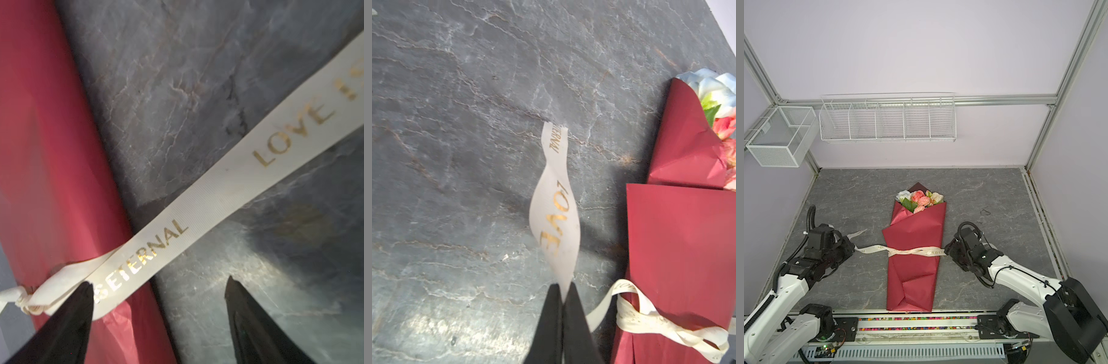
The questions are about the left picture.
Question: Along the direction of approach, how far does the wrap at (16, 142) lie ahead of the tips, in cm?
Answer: In the pointing direction, the distance still to close between the jaws and the wrap at (16, 142) is 8.3 centimeters.

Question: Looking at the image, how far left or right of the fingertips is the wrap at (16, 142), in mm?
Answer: Measured sideways from the fingers, the position of the wrap at (16, 142) is 103 millimeters to the left.

